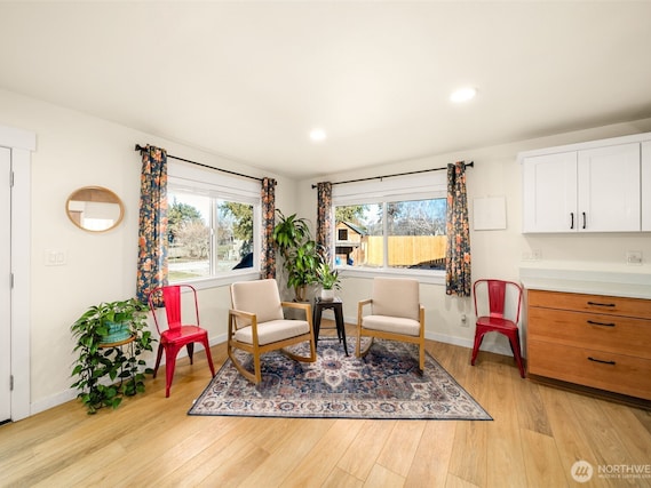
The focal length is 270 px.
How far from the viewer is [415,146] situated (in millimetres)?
3310

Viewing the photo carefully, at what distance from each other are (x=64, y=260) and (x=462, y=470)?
3226mm

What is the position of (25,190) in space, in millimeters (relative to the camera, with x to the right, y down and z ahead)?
(-2276, -407, 1941)

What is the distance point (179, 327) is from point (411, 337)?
2.29 metres

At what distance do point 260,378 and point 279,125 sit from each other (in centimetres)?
237

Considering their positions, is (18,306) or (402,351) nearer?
(18,306)

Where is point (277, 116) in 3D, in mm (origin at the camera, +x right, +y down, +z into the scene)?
(-438, -1144, 2424)

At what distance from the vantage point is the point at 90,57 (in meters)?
1.59

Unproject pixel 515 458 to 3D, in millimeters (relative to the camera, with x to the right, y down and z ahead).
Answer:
(1128, 1288, 1709)

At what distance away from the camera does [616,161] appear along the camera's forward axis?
8.54 feet

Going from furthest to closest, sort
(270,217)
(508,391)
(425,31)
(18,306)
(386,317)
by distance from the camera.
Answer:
(270,217)
(386,317)
(508,391)
(18,306)
(425,31)

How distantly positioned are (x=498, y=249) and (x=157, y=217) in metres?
3.82

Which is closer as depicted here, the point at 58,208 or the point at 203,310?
the point at 58,208

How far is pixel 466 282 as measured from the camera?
3.38m

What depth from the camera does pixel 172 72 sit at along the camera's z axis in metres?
1.76

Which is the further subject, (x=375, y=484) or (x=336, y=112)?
(x=336, y=112)

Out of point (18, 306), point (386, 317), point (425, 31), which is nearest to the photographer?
point (425, 31)

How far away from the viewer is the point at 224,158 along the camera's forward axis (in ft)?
11.7

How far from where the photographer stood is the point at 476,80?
1966 millimetres

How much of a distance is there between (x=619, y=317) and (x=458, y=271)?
1.34 metres

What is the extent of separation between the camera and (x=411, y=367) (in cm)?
288

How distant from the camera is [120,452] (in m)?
1.65

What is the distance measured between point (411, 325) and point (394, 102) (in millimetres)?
2058
